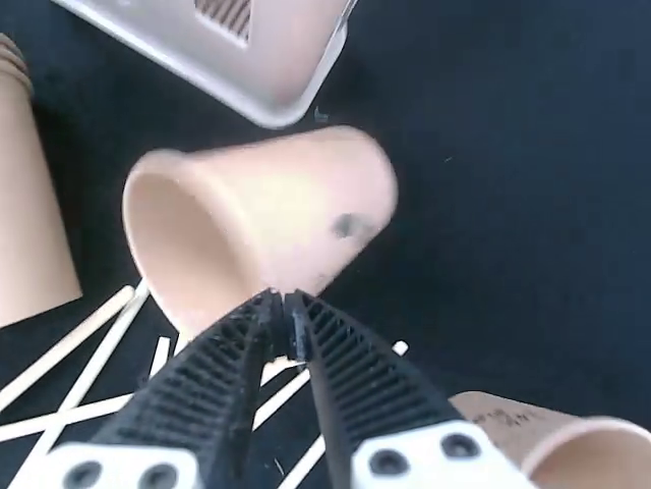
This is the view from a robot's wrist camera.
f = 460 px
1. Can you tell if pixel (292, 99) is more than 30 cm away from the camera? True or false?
False
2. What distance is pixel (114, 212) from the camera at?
20.7 cm
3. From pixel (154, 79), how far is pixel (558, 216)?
21.9 cm
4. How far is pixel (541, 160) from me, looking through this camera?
25.2 cm
